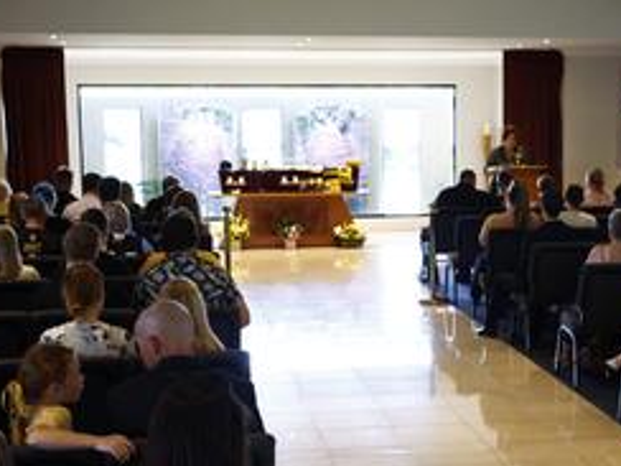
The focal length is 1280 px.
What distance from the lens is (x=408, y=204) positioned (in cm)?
2077

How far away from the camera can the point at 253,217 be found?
697 inches

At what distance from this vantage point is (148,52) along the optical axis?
1888 centimetres

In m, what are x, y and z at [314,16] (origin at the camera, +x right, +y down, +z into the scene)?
(0.06, -2.47, 14.83)

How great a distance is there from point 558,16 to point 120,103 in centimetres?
776

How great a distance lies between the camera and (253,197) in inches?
697

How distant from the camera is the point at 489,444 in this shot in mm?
7139

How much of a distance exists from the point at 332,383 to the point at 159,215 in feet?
10.5

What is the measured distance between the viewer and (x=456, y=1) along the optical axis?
15.0 meters

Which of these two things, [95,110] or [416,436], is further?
[95,110]

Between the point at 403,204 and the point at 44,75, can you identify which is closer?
the point at 44,75

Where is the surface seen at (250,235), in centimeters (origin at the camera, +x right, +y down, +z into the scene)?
(-81, 4, 1771)

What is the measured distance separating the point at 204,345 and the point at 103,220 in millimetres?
4041

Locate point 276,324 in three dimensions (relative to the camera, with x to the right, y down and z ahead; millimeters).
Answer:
(-299, 810, 11319)

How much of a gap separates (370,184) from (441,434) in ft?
44.3

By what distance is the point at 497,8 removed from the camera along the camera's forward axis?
1511 cm

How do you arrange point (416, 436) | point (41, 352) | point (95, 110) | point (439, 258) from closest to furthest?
point (41, 352) < point (416, 436) < point (439, 258) < point (95, 110)

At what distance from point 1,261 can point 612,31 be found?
1024 centimetres

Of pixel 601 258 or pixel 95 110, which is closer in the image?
pixel 601 258

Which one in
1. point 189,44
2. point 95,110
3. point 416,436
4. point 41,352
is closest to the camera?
point 41,352

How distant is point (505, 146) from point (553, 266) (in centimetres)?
814

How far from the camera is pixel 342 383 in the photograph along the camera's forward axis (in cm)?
883

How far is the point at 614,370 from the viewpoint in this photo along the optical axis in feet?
27.6
